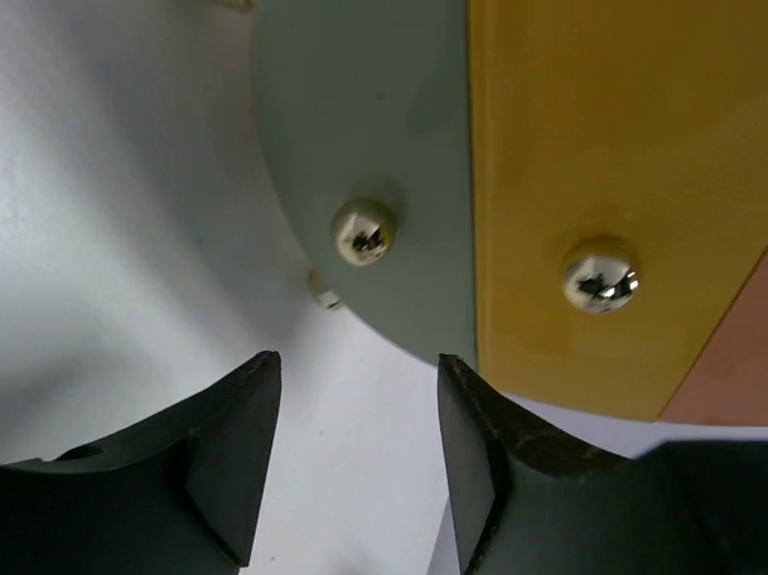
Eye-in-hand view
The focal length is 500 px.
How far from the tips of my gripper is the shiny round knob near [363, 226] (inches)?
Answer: 1.8 inches from the fingertips.
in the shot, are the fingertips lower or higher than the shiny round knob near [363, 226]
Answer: The fingertips are lower in the shot.
